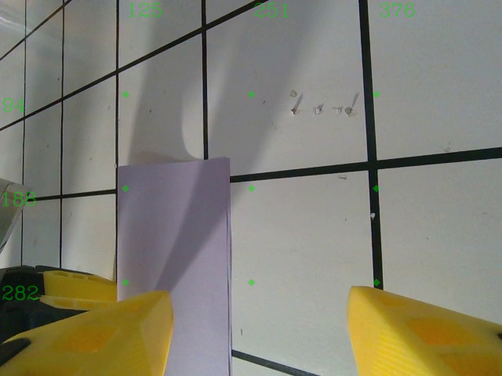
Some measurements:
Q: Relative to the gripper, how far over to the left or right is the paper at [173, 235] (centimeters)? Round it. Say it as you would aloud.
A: five centimetres left
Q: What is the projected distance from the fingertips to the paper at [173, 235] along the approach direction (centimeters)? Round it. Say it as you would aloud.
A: eleven centimetres
